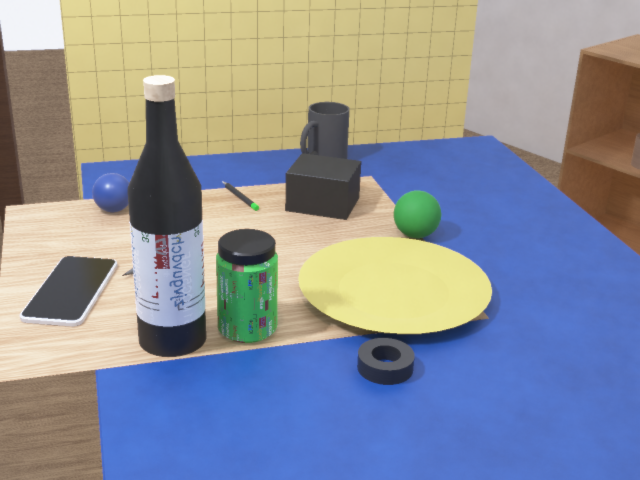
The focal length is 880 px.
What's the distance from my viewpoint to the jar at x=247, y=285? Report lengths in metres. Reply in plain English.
Maybe 0.96 meters.
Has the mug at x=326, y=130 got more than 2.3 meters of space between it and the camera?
No
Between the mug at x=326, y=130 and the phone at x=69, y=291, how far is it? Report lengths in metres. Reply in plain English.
My estimate is 0.54 meters.
